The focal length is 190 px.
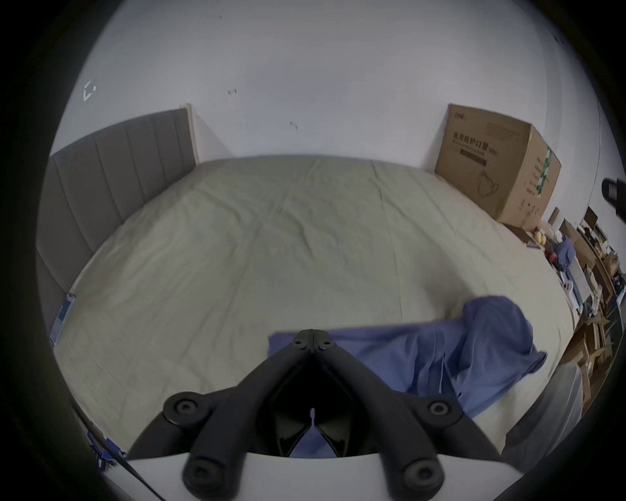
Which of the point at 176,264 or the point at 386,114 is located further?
the point at 386,114

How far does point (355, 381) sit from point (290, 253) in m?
0.275

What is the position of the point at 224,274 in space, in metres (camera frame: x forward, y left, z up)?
(0.281, 0.146, -0.038)

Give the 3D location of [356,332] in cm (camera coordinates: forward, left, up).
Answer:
(21.3, -5.4, -10.1)

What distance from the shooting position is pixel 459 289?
27.3 cm

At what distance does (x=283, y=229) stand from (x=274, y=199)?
0.488 feet

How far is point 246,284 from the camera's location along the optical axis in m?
0.270

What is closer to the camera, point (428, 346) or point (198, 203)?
point (428, 346)

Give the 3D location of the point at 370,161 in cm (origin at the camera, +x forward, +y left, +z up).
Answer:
(89.7, -30.7, 48.5)

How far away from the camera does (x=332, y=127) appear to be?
85.2 centimetres

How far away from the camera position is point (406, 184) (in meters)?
0.664

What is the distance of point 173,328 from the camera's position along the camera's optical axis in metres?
0.198

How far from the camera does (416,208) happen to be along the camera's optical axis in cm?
49.9

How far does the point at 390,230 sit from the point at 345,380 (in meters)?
0.383

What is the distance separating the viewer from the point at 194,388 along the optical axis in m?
0.146

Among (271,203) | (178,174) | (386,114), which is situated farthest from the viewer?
(386,114)

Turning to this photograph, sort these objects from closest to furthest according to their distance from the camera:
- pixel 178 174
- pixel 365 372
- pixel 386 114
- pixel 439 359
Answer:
pixel 365 372 → pixel 439 359 → pixel 178 174 → pixel 386 114

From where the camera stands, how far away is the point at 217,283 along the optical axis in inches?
10.48

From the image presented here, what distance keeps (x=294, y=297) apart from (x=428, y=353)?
0.195 meters

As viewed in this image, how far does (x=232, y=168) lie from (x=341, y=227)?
63.8 cm

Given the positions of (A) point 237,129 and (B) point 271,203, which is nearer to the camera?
(B) point 271,203

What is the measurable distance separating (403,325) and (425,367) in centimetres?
7.3

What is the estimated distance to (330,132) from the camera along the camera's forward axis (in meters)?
0.873
